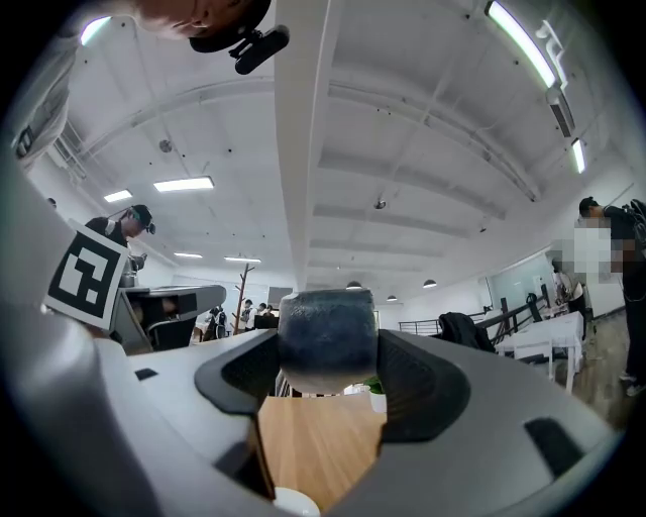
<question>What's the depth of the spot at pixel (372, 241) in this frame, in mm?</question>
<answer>4944 mm</answer>
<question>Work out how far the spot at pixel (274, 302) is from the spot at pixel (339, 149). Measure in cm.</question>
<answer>531 cm</answer>
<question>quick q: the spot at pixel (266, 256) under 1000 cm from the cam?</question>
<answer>Yes</answer>
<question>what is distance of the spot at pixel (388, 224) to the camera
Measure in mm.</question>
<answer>4046 mm</answer>
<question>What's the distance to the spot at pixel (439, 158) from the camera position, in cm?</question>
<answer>207 cm</answer>
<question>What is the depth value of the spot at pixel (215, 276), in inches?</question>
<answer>225 in</answer>
